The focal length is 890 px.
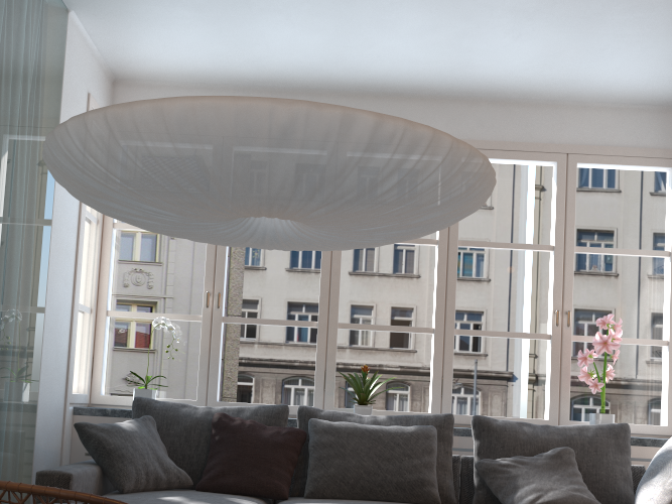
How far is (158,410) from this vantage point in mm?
4539

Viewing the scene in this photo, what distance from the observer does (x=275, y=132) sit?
2.31m

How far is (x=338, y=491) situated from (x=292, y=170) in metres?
2.25

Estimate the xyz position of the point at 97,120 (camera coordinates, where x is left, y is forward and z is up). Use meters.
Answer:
(0.64, 2.42, 0.35)

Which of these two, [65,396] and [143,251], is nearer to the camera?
[65,396]

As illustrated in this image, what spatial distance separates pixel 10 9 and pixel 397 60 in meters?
2.10

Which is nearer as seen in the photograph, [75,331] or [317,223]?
[317,223]

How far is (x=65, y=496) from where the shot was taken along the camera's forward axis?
1393mm

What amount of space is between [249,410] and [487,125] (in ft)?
7.45

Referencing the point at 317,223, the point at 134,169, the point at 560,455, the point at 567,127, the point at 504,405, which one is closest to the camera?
the point at 134,169

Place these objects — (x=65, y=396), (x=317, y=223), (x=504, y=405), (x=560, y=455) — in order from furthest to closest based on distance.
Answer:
1. (x=504, y=405)
2. (x=65, y=396)
3. (x=560, y=455)
4. (x=317, y=223)

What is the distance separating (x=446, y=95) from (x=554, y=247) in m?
1.12

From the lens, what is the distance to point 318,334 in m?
5.24

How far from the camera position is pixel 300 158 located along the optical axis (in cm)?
238

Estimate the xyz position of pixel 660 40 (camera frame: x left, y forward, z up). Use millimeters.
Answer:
(-1614, 4616, 1042)

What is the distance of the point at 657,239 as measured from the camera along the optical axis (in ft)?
175

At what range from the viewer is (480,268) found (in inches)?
2314

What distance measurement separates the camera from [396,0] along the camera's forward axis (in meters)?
4.31

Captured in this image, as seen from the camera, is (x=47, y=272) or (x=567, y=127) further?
(x=567, y=127)

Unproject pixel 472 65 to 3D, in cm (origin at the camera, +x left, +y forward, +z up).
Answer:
(-74, 502, 101)

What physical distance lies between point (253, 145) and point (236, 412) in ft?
8.22

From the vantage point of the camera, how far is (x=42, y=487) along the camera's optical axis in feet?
4.64

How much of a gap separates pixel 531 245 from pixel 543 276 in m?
51.1
